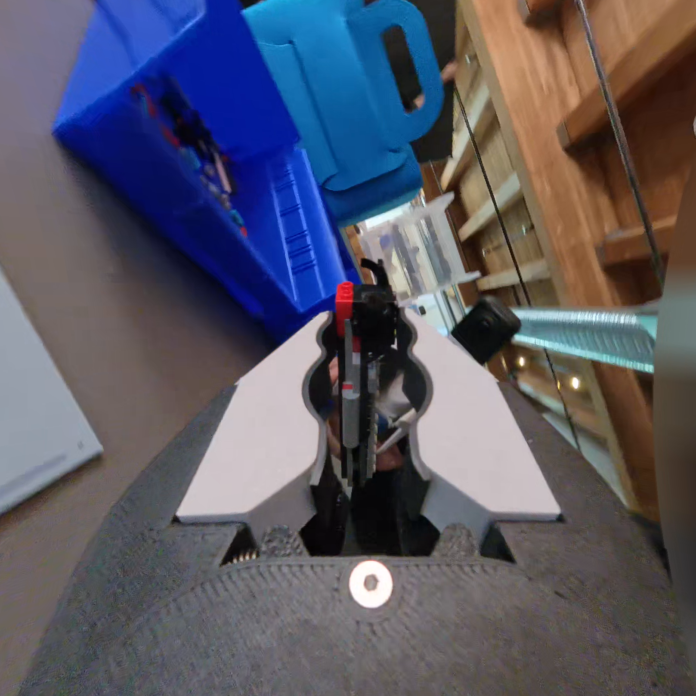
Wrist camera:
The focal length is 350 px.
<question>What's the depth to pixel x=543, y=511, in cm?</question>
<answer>6.1</answer>
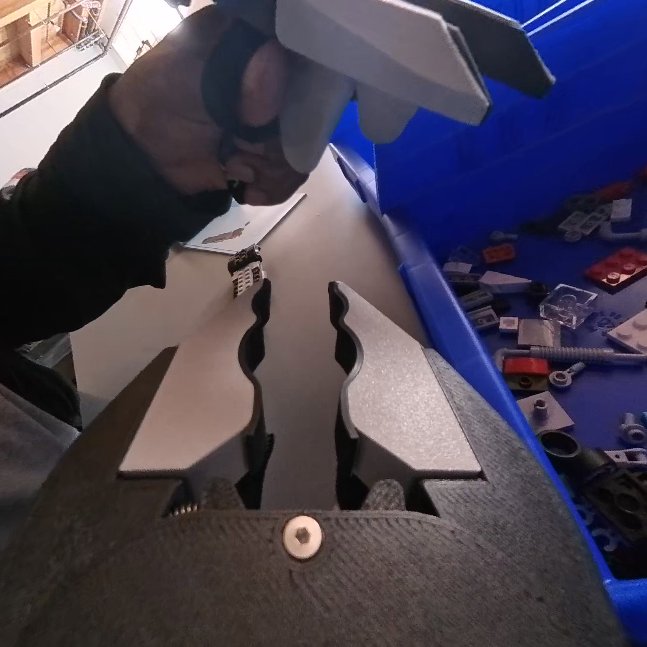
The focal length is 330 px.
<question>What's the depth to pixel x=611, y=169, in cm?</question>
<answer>20.5</answer>
